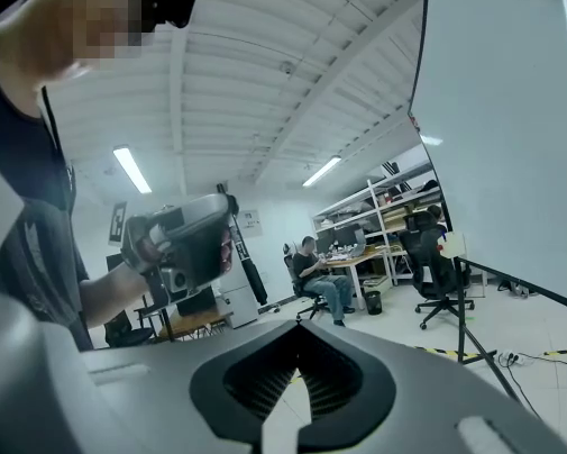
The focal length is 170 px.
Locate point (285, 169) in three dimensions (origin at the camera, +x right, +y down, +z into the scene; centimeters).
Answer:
(3.9, -127.2, 365.5)

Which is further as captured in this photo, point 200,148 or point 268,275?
point 268,275

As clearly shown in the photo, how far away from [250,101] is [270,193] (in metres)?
2.245

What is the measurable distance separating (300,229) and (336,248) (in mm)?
1055

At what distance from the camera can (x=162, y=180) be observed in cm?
282.1

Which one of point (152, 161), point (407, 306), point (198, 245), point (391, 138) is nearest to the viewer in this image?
point (198, 245)

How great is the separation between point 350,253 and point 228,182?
9.185 feet

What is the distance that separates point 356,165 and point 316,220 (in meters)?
1.677

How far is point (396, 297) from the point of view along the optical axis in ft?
6.751

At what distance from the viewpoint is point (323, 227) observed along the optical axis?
13.457 feet

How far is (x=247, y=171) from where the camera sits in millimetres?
3453

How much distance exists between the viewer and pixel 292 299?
344.9 centimetres

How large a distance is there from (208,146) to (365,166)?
10.105 ft

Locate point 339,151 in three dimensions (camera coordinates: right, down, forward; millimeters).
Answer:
(1152, -1611, 3312)

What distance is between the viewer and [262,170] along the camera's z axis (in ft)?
10.661

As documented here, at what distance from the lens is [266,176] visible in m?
3.800

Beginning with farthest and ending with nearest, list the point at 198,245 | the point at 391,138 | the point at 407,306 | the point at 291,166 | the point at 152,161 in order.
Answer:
the point at 291,166
the point at 391,138
the point at 152,161
the point at 407,306
the point at 198,245

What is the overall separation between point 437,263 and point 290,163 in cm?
307.9

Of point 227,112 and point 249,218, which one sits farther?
point 249,218

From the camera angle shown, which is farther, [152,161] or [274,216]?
[274,216]

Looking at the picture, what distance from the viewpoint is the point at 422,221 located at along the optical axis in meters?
1.207

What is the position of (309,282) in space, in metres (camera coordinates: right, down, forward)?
(0.355, 0.776, 2.263)

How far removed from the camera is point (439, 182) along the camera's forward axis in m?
0.696
